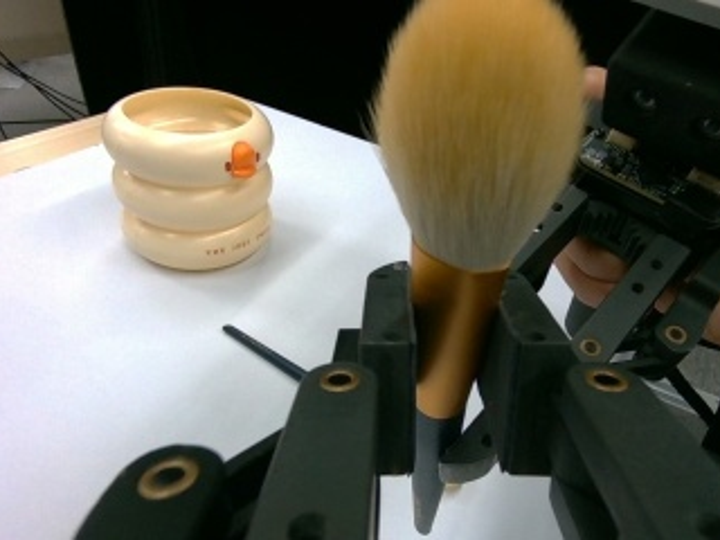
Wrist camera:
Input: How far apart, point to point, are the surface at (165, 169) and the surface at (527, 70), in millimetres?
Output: 267 mm
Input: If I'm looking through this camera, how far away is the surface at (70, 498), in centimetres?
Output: 21.7 cm
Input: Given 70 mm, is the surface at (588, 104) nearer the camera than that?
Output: No
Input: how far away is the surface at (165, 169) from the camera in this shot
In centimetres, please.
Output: 28.8 cm
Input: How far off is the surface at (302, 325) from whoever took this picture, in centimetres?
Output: 31.4 cm
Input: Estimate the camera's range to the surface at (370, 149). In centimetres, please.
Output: 53.5 cm
